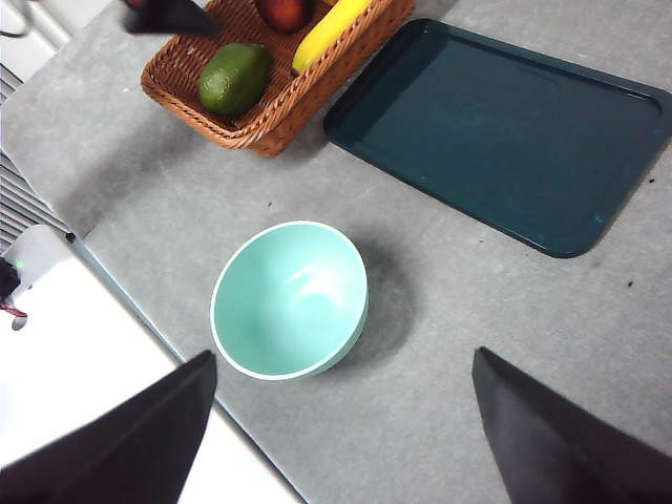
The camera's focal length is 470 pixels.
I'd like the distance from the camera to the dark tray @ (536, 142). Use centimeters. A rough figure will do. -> 39
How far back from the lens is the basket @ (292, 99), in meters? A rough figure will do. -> 0.41
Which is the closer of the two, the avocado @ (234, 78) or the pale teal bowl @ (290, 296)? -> pale teal bowl
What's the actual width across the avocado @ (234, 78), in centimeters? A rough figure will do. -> 7
